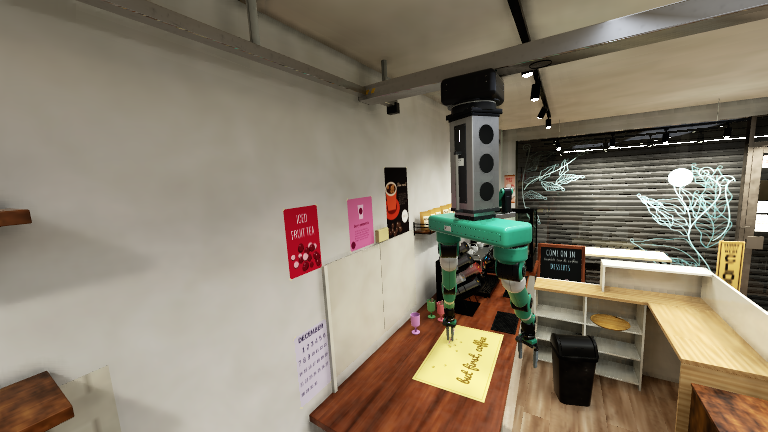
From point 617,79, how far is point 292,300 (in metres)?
2.831

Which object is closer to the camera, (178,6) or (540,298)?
(178,6)

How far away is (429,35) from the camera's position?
1.372 meters

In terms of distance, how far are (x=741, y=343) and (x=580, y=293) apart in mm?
959

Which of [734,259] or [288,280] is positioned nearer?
[288,280]

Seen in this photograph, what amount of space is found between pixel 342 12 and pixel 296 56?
272mm

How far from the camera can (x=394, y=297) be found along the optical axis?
6.642 feet

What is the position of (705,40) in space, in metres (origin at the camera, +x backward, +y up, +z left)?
(-1.606, 0.981, -1.796)

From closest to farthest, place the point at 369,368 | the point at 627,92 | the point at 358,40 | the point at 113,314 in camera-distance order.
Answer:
1. the point at 113,314
2. the point at 358,40
3. the point at 369,368
4. the point at 627,92

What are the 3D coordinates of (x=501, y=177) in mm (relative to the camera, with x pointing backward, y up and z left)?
(-4711, 631, -1926)

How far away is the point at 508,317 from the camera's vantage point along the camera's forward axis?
7.095 ft

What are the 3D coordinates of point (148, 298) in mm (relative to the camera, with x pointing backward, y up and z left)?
(-832, -239, 681)

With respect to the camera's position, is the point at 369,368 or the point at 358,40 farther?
the point at 369,368

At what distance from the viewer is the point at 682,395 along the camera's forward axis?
68.33 inches

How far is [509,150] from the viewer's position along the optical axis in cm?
467.7

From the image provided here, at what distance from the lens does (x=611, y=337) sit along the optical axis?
9.281 ft

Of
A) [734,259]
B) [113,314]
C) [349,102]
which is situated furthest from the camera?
[734,259]

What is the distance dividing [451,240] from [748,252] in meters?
4.496

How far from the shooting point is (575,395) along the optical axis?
2417mm

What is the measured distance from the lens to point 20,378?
638mm

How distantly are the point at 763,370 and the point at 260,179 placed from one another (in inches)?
109.63

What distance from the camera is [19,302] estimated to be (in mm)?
634

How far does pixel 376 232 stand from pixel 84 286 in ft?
4.261
